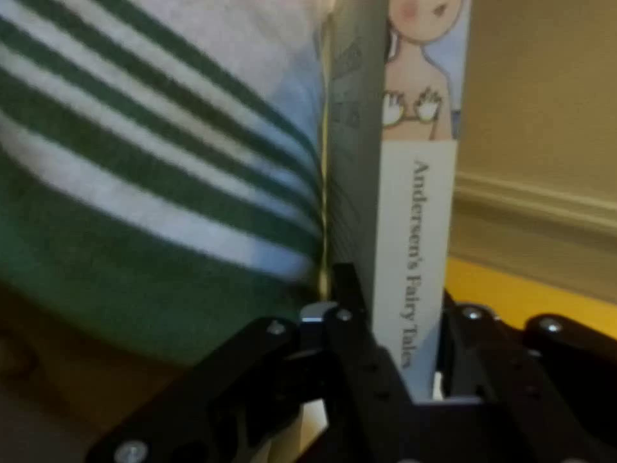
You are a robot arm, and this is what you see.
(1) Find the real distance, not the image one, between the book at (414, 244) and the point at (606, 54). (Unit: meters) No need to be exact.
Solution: 1.15 m
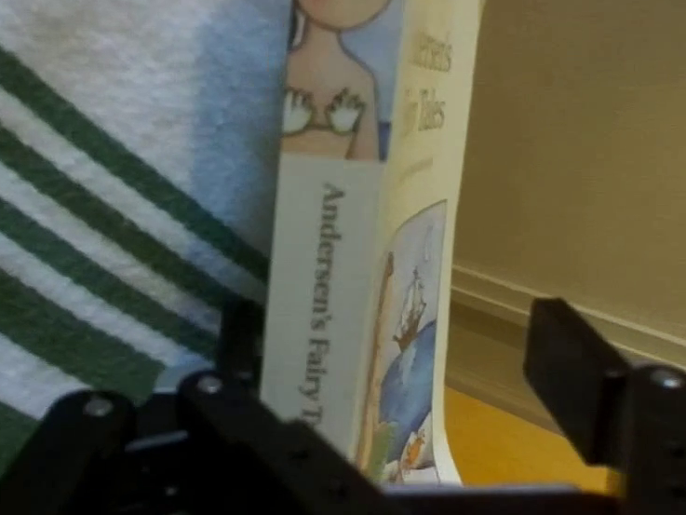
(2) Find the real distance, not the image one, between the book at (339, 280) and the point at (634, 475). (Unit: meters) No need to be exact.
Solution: 0.05 m
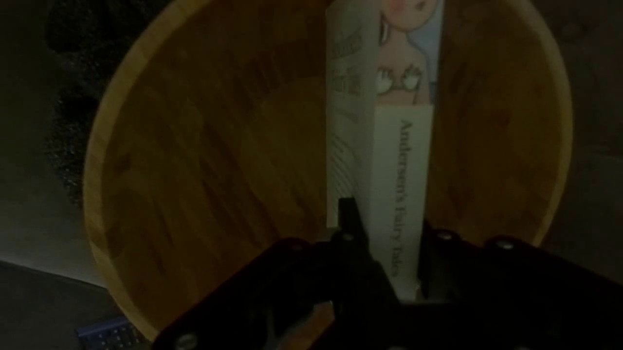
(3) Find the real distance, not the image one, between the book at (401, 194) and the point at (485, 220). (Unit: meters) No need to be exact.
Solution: 0.19 m
